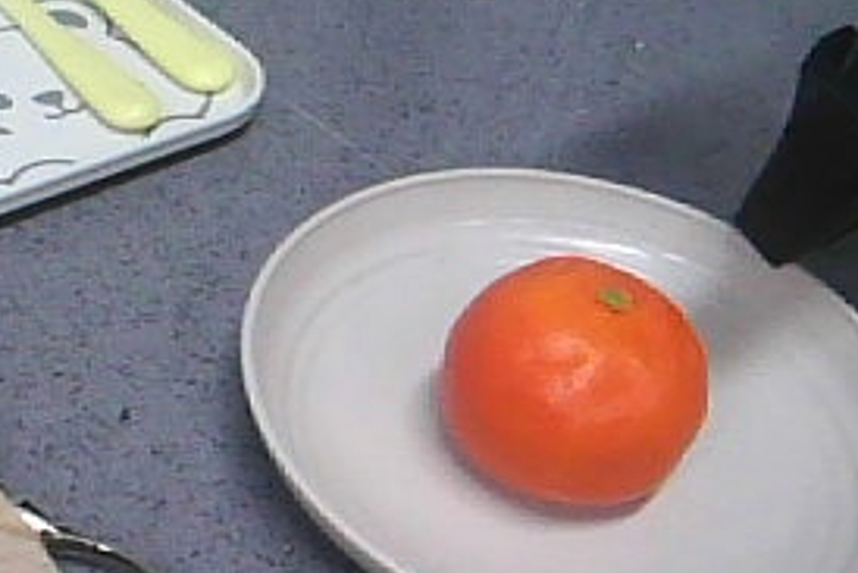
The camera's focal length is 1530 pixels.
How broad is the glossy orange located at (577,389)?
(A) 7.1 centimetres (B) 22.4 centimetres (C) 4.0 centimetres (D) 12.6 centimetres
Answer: A
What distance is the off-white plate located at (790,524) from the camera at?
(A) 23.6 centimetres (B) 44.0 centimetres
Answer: B
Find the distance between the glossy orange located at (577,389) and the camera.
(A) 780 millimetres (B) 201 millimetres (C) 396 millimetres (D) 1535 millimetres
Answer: C
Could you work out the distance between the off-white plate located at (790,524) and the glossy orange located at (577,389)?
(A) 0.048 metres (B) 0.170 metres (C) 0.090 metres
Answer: C
